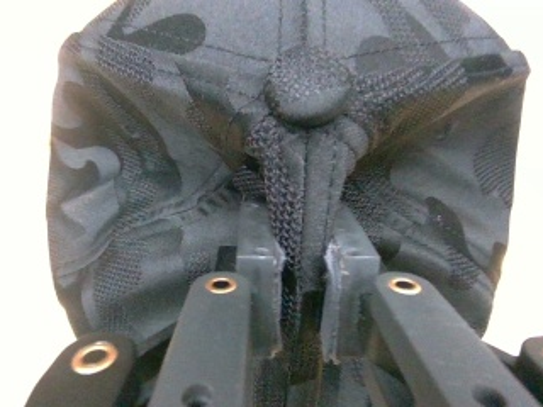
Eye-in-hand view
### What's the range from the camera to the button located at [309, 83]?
8.5 cm.

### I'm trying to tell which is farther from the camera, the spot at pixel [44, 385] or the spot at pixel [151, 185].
The spot at pixel [151, 185].

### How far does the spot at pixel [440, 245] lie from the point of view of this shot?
11.0 cm.

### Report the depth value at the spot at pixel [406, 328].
6.1 cm.

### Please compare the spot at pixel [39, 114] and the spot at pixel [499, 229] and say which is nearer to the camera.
The spot at pixel [499, 229].

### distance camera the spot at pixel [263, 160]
8.6 cm.

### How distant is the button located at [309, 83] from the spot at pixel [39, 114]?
19.5 cm.

